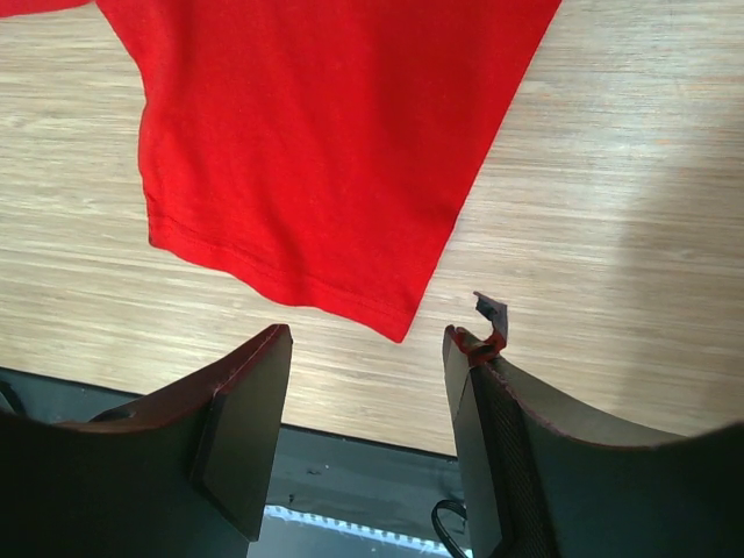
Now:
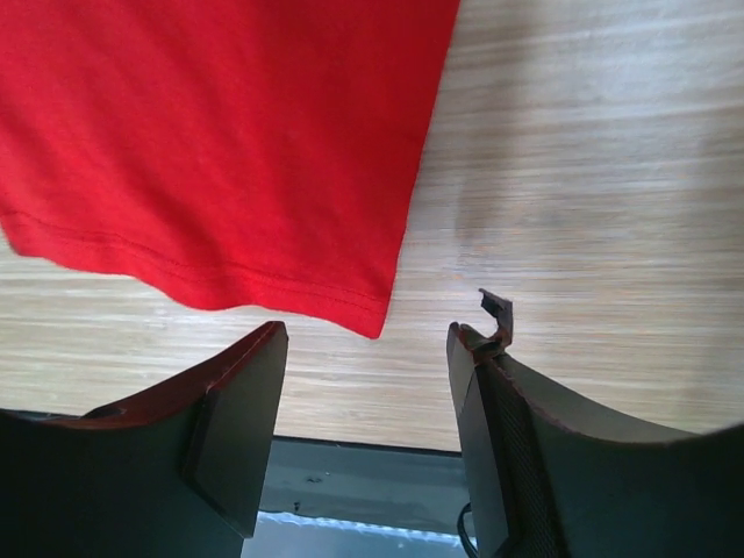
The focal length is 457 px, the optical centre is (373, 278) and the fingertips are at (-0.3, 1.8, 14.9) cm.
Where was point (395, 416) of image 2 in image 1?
[396, 415]
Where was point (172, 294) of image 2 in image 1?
[261, 290]
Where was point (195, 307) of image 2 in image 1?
[277, 301]
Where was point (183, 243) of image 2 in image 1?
[281, 254]
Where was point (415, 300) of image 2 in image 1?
[432, 318]
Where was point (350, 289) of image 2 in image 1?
[389, 303]
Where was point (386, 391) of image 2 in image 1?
[395, 391]
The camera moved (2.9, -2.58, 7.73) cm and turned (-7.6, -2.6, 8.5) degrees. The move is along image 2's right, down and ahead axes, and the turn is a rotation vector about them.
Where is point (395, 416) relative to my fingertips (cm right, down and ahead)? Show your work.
In image 1: (396, 415)
Lens distortion: small
Corrected for the turn = (396, 415) rotated by (7.6, 2.6, -8.5) degrees = (431, 345)
Shift in y = 345 - 416 = -71 px
Pixels from centre = 345 - 278 = 67 px
Depth = (focal length * move down - pixels from centre * move ahead) / shift = (457 * (-2.58) - 67 * 7.73) / (-71) = (-1179.06 - 517.91) / (-71) = -1696.97 / (-71) = 23.9 cm
Right of the camera = (x - centre x) * depth / focal length = (395 - 373) * 23.9 / 457 = 1.2 cm
Down from the camera = (y - centre y) * depth / focal length = (416 - 278) * 23.9 / 457 = 7.2 cm
From the fingertips = (right, down, depth) - fingertips = (1.2, 7.2, 23.9) - (-0.3, 1.8, 14.9) = (1.5, 5.4, 9.0) cm
Between the fingers? no
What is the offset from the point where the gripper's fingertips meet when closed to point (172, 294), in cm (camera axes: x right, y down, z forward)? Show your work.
In image 1: (261, 290)
Lens distortion: small
Corrected for the turn = (261, 290) rotated by (7.6, 2.6, -8.5) degrees = (281, 244)
Shift in x = 281 - 172 = 109 px
Pixels from centre = 281 - 373 = -92 px
Depth = (focal length * move right - pixels from centre * move ahead) / shift = (457 * 2.9 - (-92) * 7.73) / 109 = (1325.3 - (-711.16)) / 109 = 2036.46 / 109 = 18.7 cm
Right of the camera = (x - centre x) * depth / focal length = (172 - 373) * 18.7 / 457 = -8.2 cm
Down from the camera = (y - centre y) * depth / focal length = (294 - 278) * 18.7 / 457 = 0.7 cm
From the fingertips = (right, down, depth) - fingertips = (-8.2, 0.7, 18.7) - (-0.3, 1.8, 14.9) = (-7.9, -1.1, 3.8) cm
Between the fingers? no
